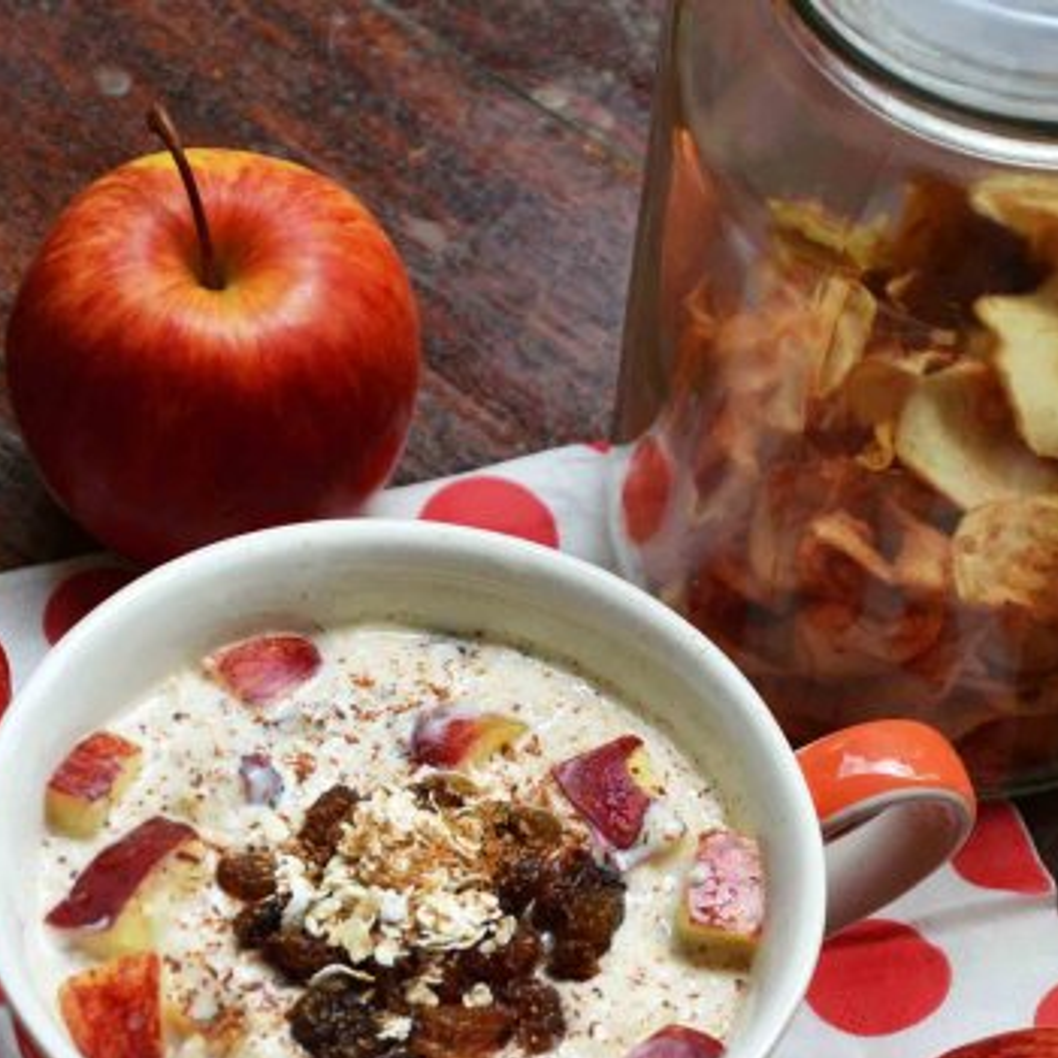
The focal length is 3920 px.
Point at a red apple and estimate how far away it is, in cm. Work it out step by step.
Location: (213, 352)
Endpoints: (25, 442), (400, 261)
Span in the image = sqrt((400 - 25)^2 + (442 - 261)^2) = 416 px
Actual span: about 7.0 cm
Distance = focal length * actual span / span in the image = 3920 * 7.0 / 416 = 66.0 cm
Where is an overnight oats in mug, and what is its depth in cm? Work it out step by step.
Location: (394, 908)
Endpoints: (37, 878), (757, 938)
Span in the image = sqrt((757 - 37)^2 + (938 - 878)^2) = 722 px
Actual span: about 10.3 cm
Distance = focal length * actual span / span in the image = 3920 * 10.3 / 722 = 55.9 cm
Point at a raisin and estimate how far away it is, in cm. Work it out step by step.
Location: (460, 1032)
Endpoints: (412, 1038), (512, 1023)
Span in the image = sqrt((512 - 412)^2 + (1038 - 1023)^2) = 101 px
Actual span: about 1.4 cm
Distance = focal length * actual span / span in the image = 3920 * 1.4 / 101 = 54.3 cm
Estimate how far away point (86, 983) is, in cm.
54.9
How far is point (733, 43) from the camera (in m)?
0.619
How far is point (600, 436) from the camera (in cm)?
70.2
